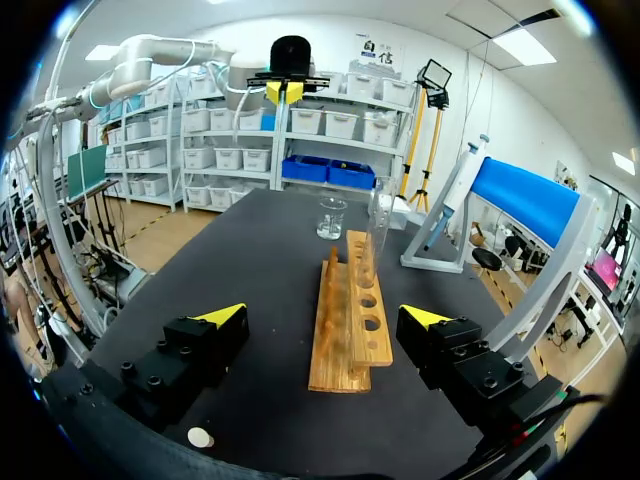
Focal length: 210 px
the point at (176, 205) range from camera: 2.3 metres
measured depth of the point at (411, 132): 1.6 metres
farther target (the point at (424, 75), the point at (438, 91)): the point at (438, 91)
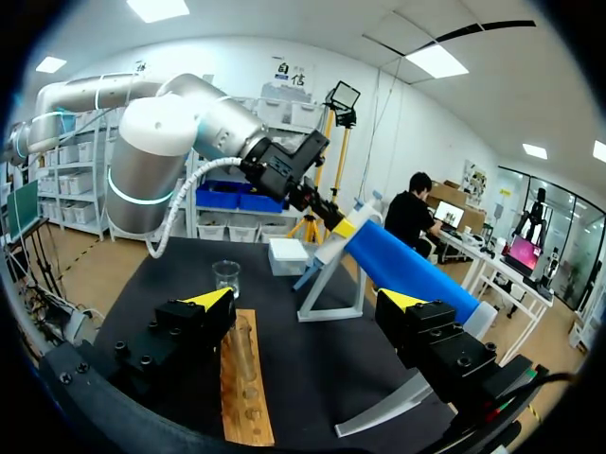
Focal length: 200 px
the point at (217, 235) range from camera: 1.9 metres
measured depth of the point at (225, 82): 1.8 metres
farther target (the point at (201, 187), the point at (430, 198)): the point at (430, 198)
